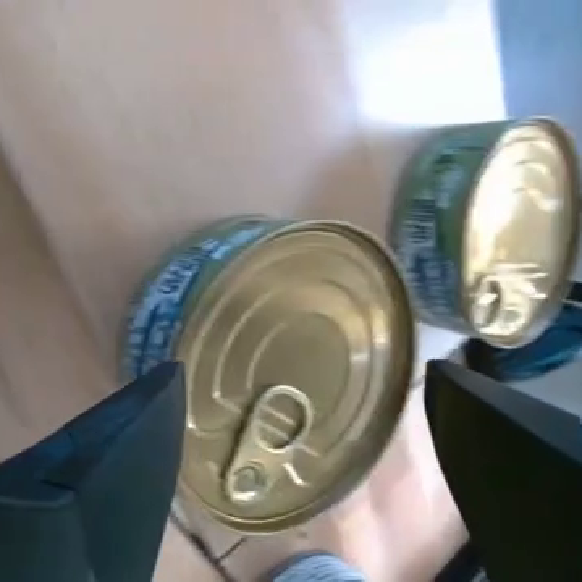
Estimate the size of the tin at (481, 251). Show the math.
Actual span ~ 7.2 cm
Edge pixels: (468, 333), (503, 121)
Span in the image = sqrt((503 - 468)**2 + (333 - 121)**2) = 215 px
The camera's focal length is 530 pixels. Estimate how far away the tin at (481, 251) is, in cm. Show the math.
Distance = focal length * actual span / span in the image = 530 * 7.2 / 215 = 17.7 cm
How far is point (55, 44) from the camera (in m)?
0.119
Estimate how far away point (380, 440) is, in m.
0.163
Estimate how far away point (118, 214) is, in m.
0.135
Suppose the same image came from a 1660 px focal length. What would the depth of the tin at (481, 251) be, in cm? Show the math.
Distance = focal length * actual span / span in the image = 1660 * 7.2 / 215 = 55.6 cm
